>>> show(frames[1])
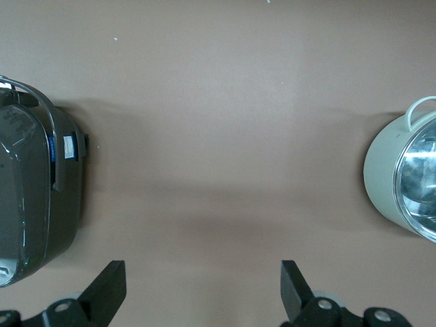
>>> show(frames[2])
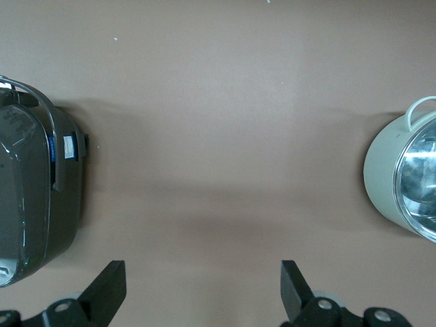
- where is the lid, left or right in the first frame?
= left
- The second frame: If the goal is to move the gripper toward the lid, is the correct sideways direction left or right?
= left
